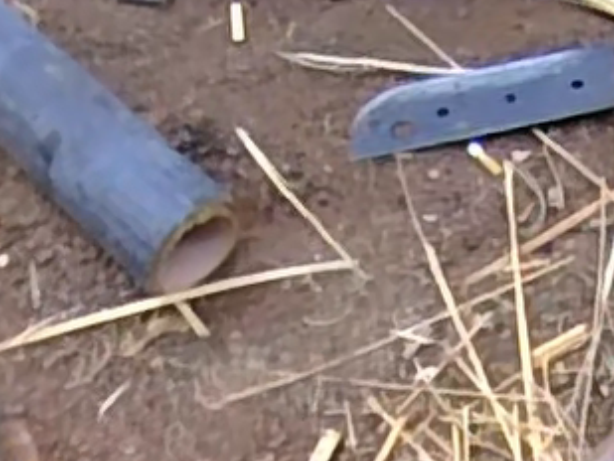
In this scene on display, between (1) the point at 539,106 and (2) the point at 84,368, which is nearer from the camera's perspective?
(2) the point at 84,368

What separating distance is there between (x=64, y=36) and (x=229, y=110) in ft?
0.567

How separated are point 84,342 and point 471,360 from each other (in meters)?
0.257

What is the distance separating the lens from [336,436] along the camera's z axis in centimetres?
74.1

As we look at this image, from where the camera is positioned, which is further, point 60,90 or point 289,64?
point 289,64

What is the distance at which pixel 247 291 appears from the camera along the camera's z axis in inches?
31.96

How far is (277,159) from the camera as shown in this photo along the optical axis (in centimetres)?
90.1

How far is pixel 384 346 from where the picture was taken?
0.783 meters

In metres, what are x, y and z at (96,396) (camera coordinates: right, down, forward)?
(-0.134, 0.107, 0.779)

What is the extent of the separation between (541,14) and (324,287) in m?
0.306

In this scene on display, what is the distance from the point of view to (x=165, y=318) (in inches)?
31.58

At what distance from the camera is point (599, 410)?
73.0 centimetres

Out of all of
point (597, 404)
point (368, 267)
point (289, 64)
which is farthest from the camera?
point (289, 64)

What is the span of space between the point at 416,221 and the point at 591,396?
184mm

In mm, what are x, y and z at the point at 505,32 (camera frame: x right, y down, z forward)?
(161, -161, 939)

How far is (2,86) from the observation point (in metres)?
0.867

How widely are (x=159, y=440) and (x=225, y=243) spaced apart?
5.61 inches

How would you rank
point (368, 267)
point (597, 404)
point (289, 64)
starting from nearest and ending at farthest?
point (597, 404), point (368, 267), point (289, 64)

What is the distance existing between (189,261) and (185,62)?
0.230 meters

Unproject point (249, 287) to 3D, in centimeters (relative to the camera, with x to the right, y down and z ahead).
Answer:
(-3.8, 3.9, 81.2)

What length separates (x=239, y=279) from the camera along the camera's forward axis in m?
0.802

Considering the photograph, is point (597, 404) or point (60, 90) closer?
point (597, 404)

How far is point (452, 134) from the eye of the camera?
2.913 feet
